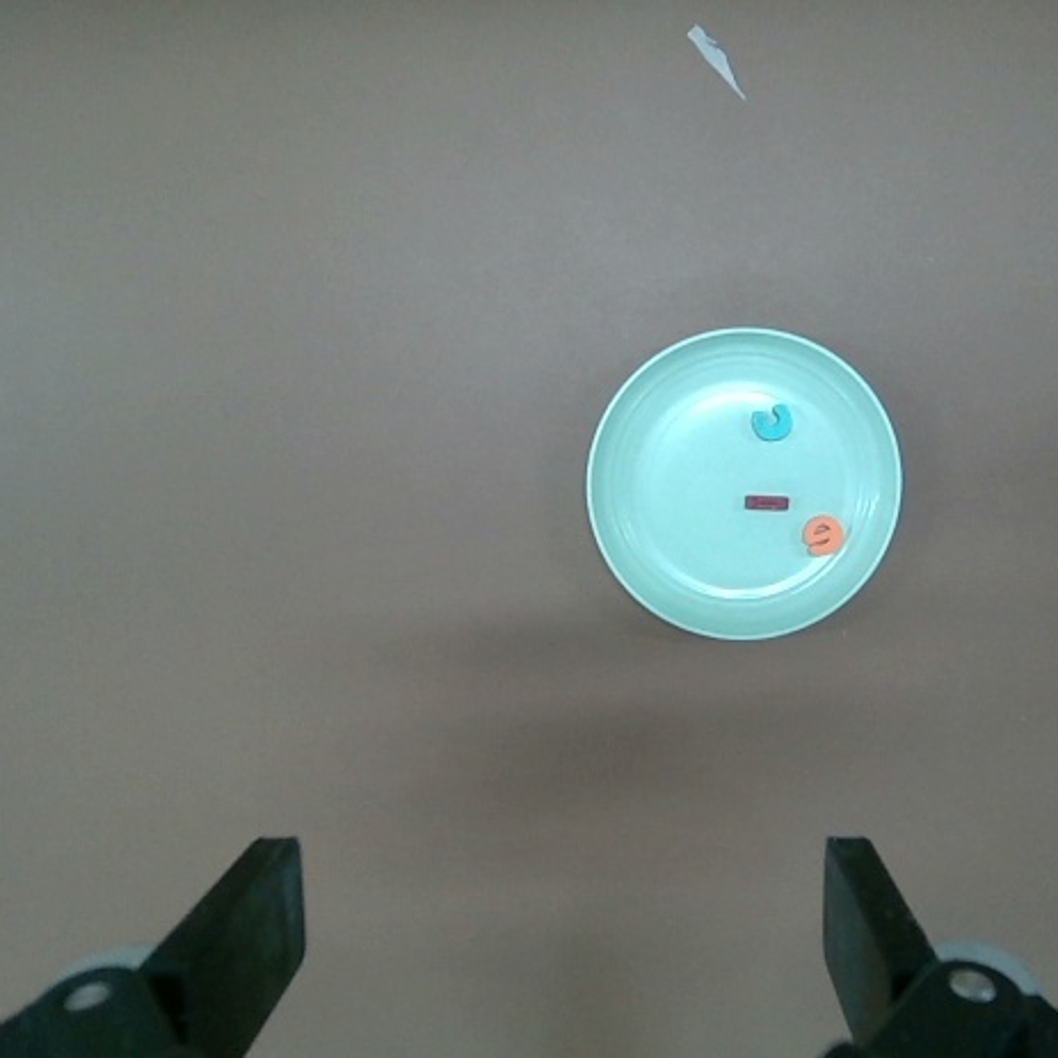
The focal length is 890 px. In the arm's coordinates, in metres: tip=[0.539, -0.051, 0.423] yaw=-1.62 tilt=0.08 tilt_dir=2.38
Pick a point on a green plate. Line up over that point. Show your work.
Green plate: pixel (693, 437)
Going straight down, the gripper lands at: (640, 521)
Gap right in the picture ~ 0.034 m
Gap up in the picture ~ 0.054 m
Picture right, in the arm's axes = (cos(yaw), sin(yaw)) = (cos(-1.62), sin(-1.62)) = (-0.049, -0.999)
Picture up, in the arm's axes = (-sin(yaw), cos(yaw)) = (0.999, -0.049)
Move = gap right * picture right + gap up * picture up = 0.034 * (-0.049, -0.999) + 0.054 * (0.999, -0.049) = (0.052, -0.037) m
Goal = tip + move = (0.539, -0.051) + (0.052, -0.037) = (0.591, -0.088) m
Length of the move = sqrt(0.052**2 + (-0.037)**2) = 0.064 m
Lined up before moving (within 0.02 m)? 0.064 >= 0.02, so no
